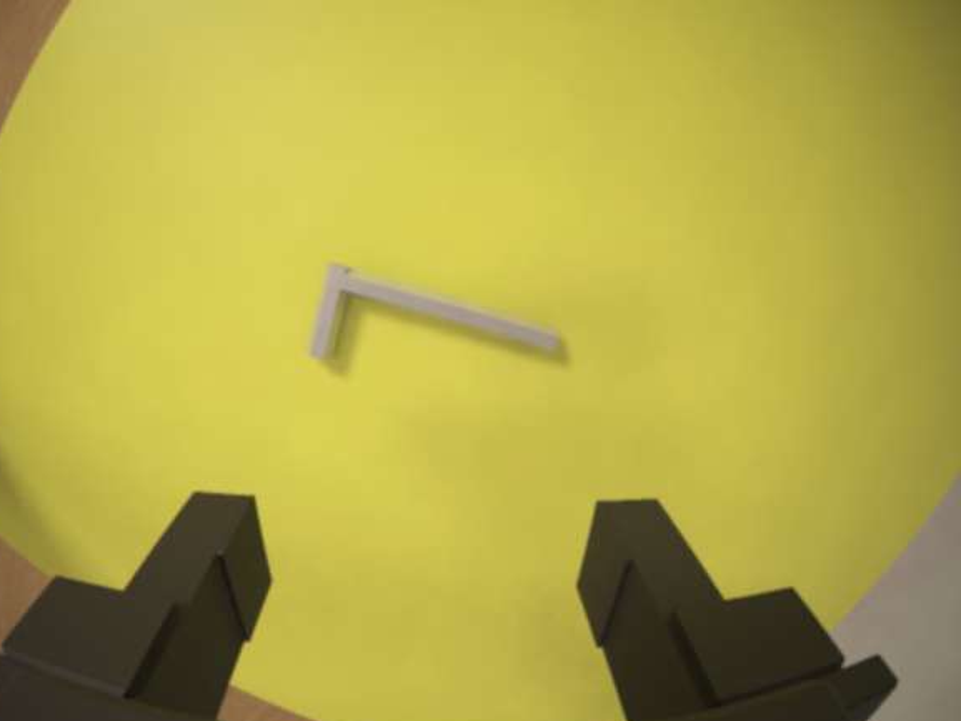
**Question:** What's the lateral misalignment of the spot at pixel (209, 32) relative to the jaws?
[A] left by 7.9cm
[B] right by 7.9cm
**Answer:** A

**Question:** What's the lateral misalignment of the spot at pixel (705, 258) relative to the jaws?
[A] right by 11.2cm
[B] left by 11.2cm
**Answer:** A

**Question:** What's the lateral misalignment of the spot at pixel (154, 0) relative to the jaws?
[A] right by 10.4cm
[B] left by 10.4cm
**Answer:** B

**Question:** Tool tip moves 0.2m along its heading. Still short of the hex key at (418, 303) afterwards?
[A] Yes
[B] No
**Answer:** B

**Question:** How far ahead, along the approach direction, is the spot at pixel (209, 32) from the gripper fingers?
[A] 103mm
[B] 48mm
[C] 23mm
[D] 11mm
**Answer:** A

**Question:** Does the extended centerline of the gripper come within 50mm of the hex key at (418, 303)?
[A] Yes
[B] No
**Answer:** A

